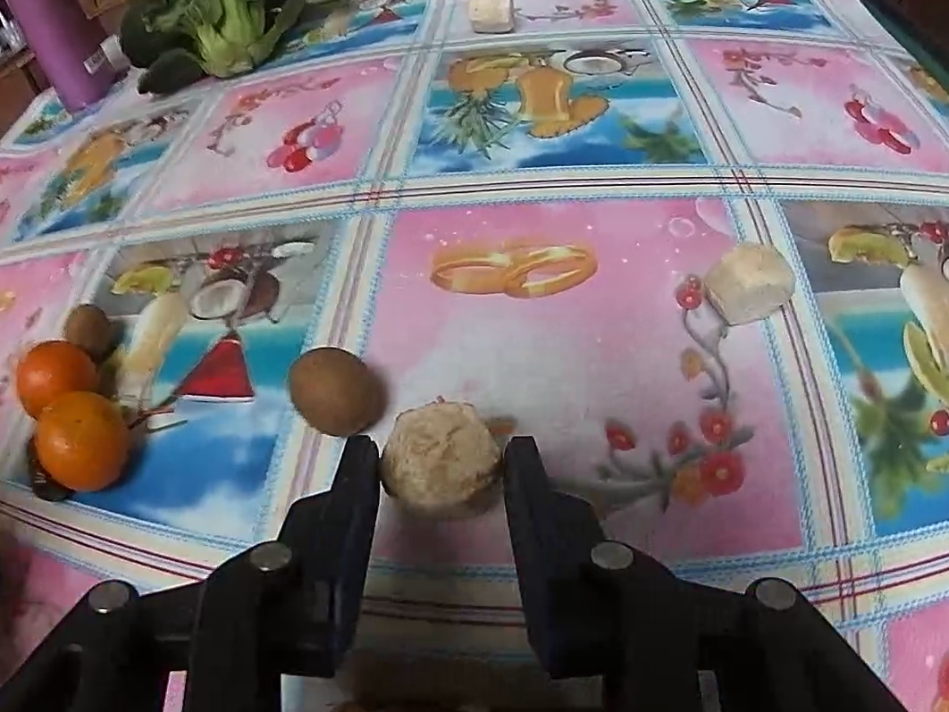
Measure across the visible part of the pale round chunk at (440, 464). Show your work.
Actual span ≈ 2.6 cm
Endpoints: (435, 515), (447, 401)
Apparent span = √((447 - 435)² + (515 - 401)²) = 115 px
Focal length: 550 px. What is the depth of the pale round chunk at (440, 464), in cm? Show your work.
Depth = focal length · actual span / apparent span = 550 · 2.6 / 115 = 12.4 cm
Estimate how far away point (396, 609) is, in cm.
11.8
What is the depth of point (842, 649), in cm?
4.9
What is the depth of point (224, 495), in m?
0.146
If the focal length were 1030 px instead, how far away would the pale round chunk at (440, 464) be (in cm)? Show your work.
Depth = focal length · actual span / apparent span = 1030 · 2.6 / 115 = 23.3 cm
